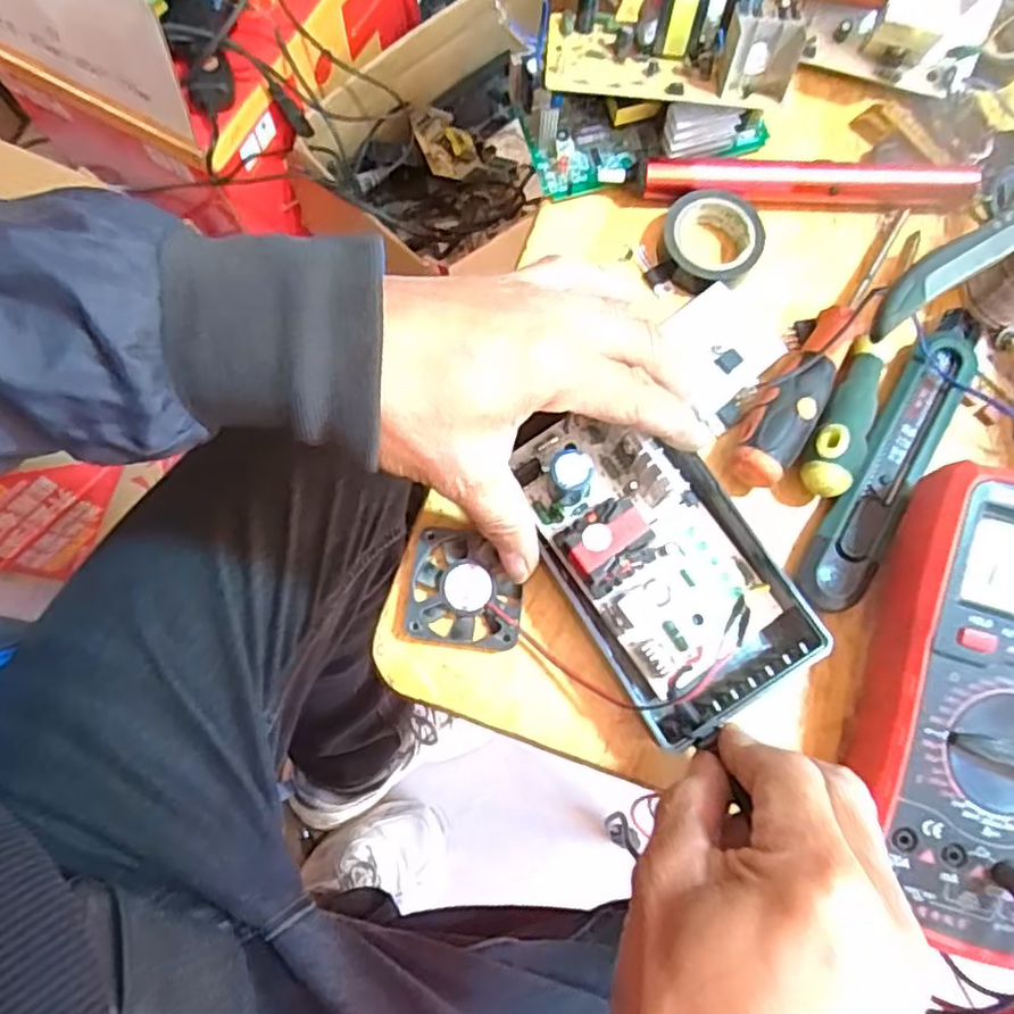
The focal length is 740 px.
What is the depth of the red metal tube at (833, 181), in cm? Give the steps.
Edges: (643, 179), (979, 188)
Real size parallel to the image plane: about 17.1 cm
Size in pixels = sqrt((979 - 643)^2 + (188 - 179)^2) = 336 px
Depth = focal length * real size / size in pixels = 740 * 17.1 / 336 = 37.7 cm
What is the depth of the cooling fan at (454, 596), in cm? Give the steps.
Edges: (461, 528), (461, 647)
Real size parallel to the image plane: about 5.3 cm
Size in pixels = 647 - 528 = 119 px
Depth = focal length * real size / size in pixels = 740 * 5.3 / 119 = 33.0 cm
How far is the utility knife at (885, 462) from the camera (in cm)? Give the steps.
Edges: (967, 313), (815, 608)
Real size parallel to the image plane: about 15.2 cm
Size in pixels = sqrt((967 - 815)^2 + (608 - 313)^2) = 332 px
Depth = focal length * real size / size in pixels = 740 * 15.2 / 332 = 33.9 cm
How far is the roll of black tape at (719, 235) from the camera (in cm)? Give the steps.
Edges: (660, 242), (765, 242)
Real size parallel to the image plane: about 5.3 cm
Size in pixels = 765 - 660 = 105 px
Depth = focal length * real size / size in pixels = 740 * 5.3 / 105 = 37.4 cm
